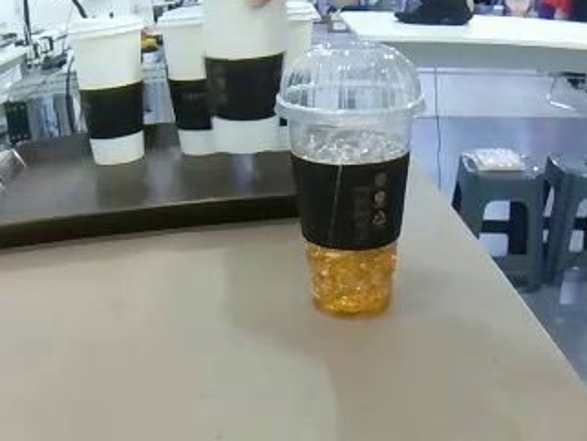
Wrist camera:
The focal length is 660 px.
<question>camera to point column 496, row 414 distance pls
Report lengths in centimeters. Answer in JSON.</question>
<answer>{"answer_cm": 34.4}</answer>
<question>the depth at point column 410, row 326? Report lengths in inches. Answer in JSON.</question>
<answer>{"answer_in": 17.1}</answer>
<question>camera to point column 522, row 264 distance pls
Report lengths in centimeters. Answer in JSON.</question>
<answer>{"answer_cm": 221.3}</answer>
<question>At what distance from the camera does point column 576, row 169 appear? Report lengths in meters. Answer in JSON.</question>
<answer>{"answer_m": 2.119}</answer>
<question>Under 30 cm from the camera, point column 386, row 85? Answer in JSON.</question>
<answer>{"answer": false}</answer>
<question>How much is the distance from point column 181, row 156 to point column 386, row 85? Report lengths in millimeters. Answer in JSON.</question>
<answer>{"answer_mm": 440}</answer>
